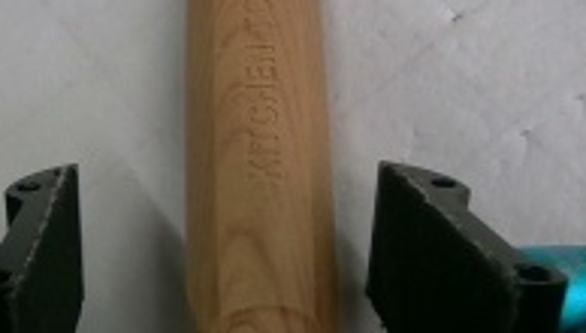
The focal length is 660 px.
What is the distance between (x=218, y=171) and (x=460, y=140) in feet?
0.142

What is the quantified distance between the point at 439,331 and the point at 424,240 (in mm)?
11

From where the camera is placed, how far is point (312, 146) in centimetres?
10.6

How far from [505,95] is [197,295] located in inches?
2.52

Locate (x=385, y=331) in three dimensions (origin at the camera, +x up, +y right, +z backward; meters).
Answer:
(-0.026, 0.014, -0.108)

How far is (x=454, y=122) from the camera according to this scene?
0.121 m

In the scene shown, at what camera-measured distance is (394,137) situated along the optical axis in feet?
0.394

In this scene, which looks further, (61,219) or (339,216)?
(339,216)

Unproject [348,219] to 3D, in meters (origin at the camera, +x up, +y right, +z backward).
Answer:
(-0.009, 0.009, -0.116)

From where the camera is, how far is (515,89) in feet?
0.402

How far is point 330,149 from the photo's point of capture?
0.120 m

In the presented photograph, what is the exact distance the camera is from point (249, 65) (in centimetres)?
10.9

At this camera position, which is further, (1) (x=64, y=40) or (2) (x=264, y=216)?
(1) (x=64, y=40)

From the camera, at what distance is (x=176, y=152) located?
0.394 feet

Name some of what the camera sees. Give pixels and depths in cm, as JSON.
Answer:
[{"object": "wooden handle", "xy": [267, 131], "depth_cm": 10.4}]

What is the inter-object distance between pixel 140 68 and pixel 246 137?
0.034m

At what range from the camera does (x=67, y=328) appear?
3.35 inches
